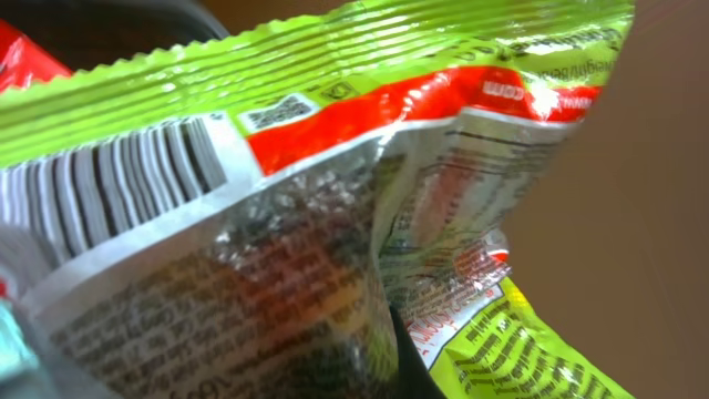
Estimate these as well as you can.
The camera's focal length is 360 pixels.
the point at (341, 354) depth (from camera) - 6.9cm
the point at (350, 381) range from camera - 6.1cm
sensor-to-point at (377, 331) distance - 7.1cm
